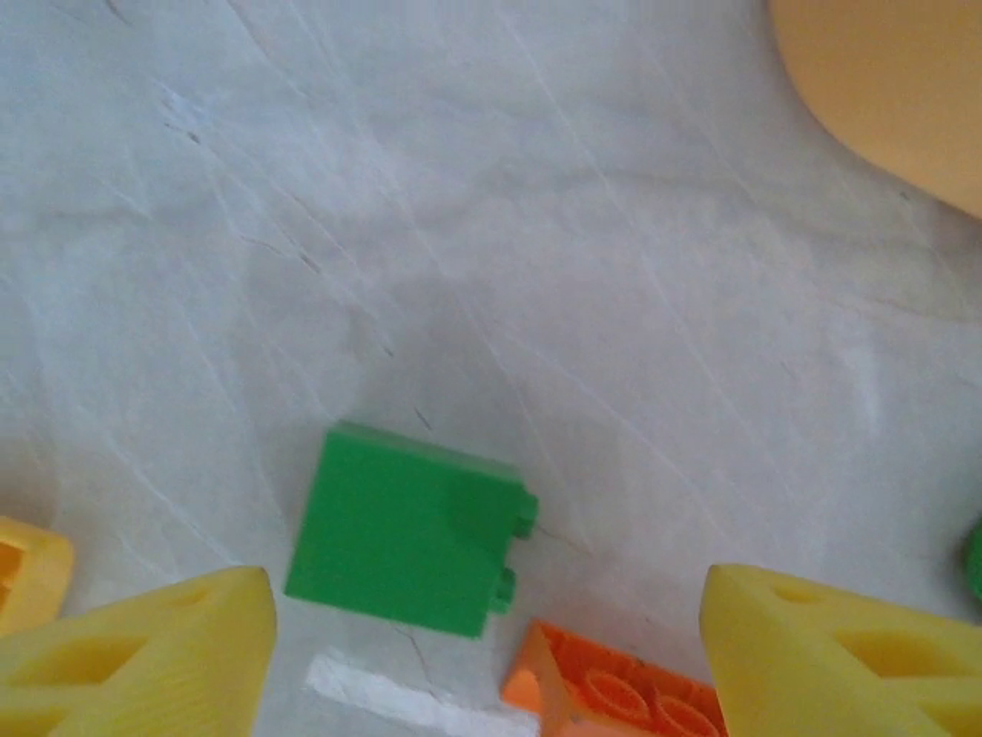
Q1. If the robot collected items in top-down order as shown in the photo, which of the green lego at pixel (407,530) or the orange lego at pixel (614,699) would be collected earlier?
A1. the green lego

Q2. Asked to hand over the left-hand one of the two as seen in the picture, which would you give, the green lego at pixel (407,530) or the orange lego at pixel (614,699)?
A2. the green lego

